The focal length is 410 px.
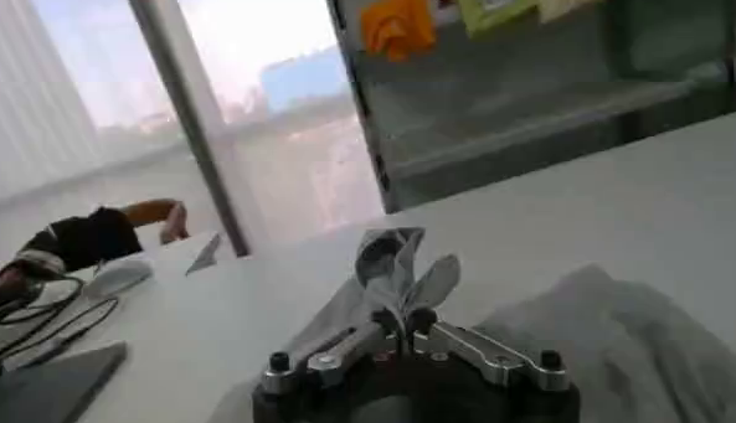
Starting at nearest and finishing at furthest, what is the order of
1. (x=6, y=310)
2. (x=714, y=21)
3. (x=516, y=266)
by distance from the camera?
1. (x=516, y=266)
2. (x=6, y=310)
3. (x=714, y=21)

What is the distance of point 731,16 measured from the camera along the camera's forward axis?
0.996m

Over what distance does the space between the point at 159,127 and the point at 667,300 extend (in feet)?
6.042

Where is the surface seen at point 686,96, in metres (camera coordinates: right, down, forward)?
(0.936, -0.338, 1.172)

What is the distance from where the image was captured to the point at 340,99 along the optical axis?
167.2cm

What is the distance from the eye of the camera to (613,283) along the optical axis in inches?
13.12

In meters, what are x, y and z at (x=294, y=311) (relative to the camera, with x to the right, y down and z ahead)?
(-0.078, 0.108, 0.441)

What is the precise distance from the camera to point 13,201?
1.805m

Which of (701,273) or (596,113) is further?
(596,113)

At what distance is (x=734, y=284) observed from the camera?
0.293m

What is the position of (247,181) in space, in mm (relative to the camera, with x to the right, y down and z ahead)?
(-521, -129, 1787)

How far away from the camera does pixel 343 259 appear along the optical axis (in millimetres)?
531

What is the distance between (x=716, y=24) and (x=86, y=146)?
7.268ft

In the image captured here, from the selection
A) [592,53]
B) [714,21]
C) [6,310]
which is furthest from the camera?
[592,53]

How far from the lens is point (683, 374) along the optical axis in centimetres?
23.6

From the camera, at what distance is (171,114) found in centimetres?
170.3

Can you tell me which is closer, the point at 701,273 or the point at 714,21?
the point at 701,273

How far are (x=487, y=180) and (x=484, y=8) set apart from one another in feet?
2.179

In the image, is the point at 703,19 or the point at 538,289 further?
the point at 703,19

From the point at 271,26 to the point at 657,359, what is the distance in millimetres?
1662

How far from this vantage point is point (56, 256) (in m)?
1.439

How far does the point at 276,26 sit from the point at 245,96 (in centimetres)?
29.7

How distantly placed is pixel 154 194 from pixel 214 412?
5.593 ft
